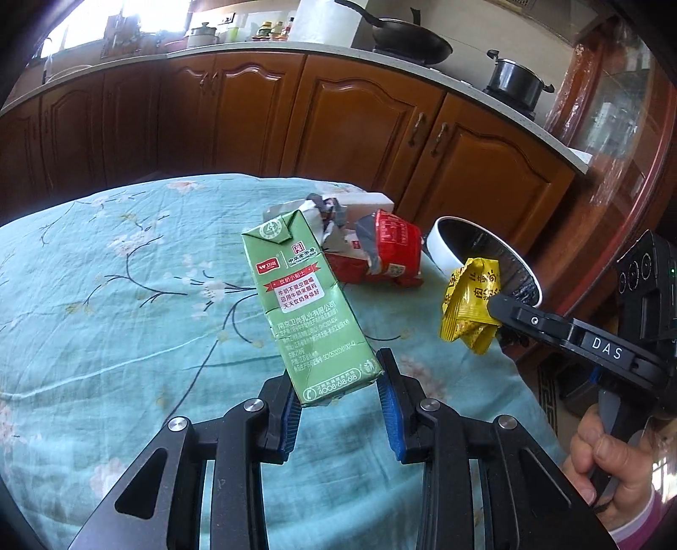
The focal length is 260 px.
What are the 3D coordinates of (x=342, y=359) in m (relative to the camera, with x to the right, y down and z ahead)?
(0.000, 0.022, 0.085)

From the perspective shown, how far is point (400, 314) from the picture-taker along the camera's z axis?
0.25 metres

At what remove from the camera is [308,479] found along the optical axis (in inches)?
5.14

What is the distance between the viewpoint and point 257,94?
768 millimetres

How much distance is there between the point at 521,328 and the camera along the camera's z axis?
0.14 meters

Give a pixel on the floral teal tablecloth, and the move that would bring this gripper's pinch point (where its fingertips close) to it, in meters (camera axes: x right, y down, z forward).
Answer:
(127, 305), offset (-0.185, -0.022, 0.042)

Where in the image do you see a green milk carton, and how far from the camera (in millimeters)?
(307, 305), 92 millimeters

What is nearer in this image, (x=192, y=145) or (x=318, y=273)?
(x=318, y=273)

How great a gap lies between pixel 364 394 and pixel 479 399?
0.11 m

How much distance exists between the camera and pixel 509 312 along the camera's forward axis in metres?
0.14

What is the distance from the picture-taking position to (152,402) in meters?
0.13

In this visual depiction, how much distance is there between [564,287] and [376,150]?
0.75m

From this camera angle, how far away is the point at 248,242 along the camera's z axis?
0.10m

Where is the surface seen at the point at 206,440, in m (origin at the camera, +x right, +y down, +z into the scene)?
(-0.041, 0.045, 0.063)

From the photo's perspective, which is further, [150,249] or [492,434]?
[150,249]

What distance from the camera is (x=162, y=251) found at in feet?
0.74

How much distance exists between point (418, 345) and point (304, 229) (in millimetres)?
168

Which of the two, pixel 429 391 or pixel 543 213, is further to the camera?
pixel 543 213
